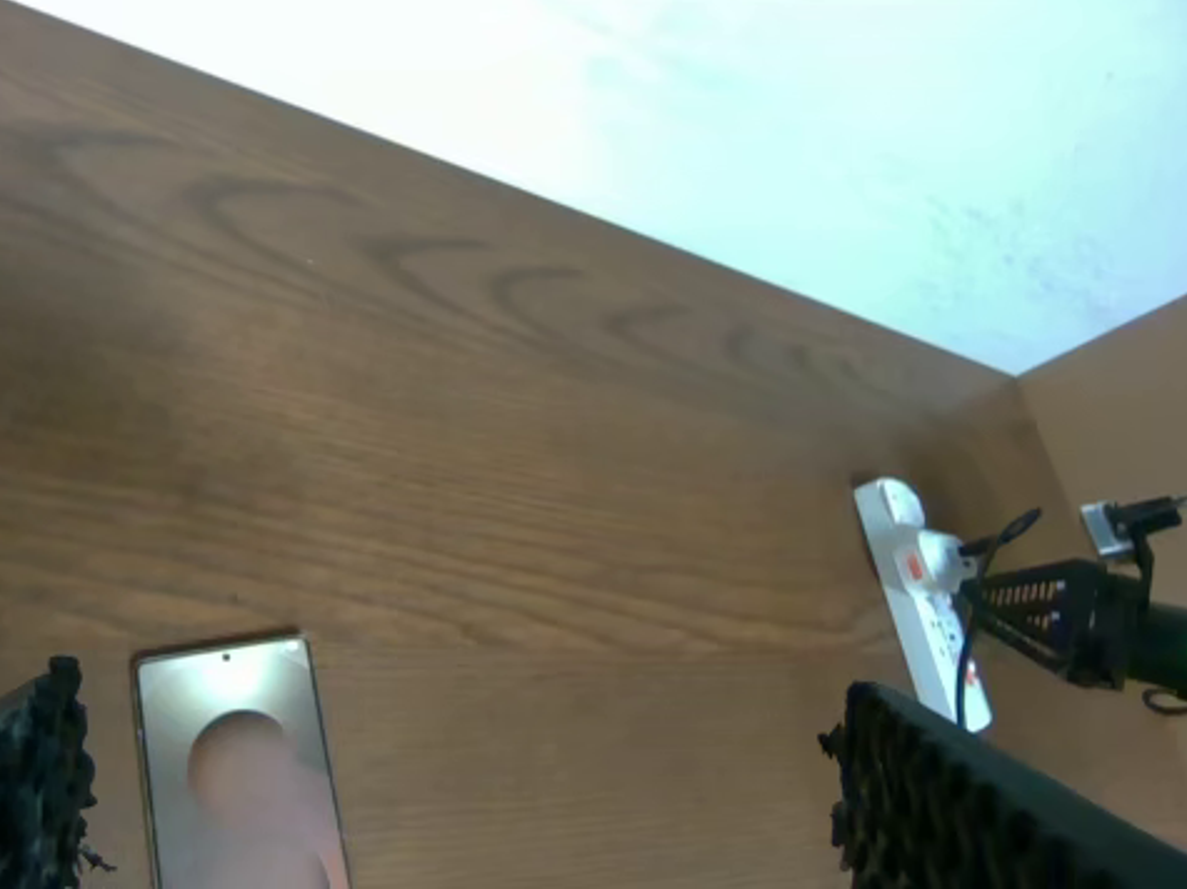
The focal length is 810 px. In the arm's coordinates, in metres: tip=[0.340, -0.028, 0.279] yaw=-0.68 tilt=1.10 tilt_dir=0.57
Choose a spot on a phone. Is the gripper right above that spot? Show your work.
Phone: at (241, 805)
Going straight down, the gripper lands at: (73, 862)
Gap right in the picture ≈ 0.060 m
Gap up in the picture ≈ 0.025 m
Picture right, in the arm's axes = (cos(yaw), sin(yaw)) = (cos(-0.68), sin(-0.68)) = (0.778, -0.629)
Picture up, in the arm's axes = (-sin(yaw), cos(yaw)) = (0.629, 0.778)
Move = gap right × picture right + gap up × picture up = 0.060 × (0.778, -0.629) + 0.025 × (0.629, 0.778) = (0.062, -0.018) m
Target = tip + move = (0.340, -0.028) + (0.062, -0.018) = (0.402, -0.046) m
Length of the move = √(0.062² + (-0.018)²) = 0.065 m
Lined up (within 0.02 m)? 0.065 ≥ 0.02, so no
